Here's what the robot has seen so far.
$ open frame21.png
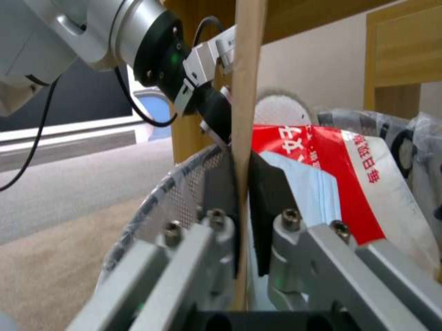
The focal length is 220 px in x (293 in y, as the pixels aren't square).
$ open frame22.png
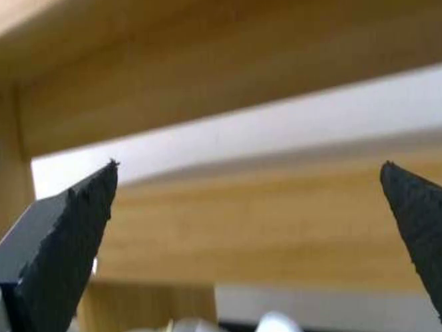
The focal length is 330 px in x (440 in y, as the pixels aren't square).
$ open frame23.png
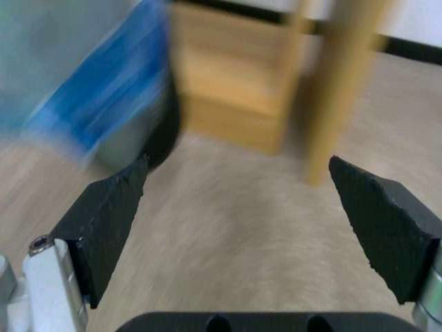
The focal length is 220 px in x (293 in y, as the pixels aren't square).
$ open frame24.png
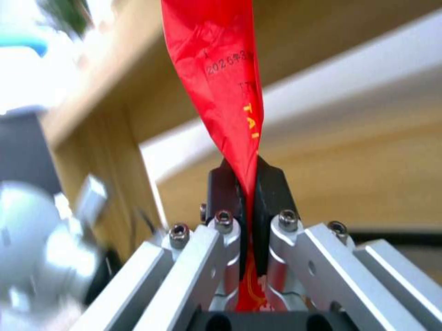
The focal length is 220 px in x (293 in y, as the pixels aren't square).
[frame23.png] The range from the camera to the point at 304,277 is 16.1 inches.
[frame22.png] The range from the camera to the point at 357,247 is 11.7 inches.
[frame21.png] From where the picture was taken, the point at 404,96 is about 16.8 inches away.
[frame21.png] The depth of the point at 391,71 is 13.8 inches.
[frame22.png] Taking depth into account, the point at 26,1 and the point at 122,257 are 11.2 inches apart.
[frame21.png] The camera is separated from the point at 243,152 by 4.8 inches.
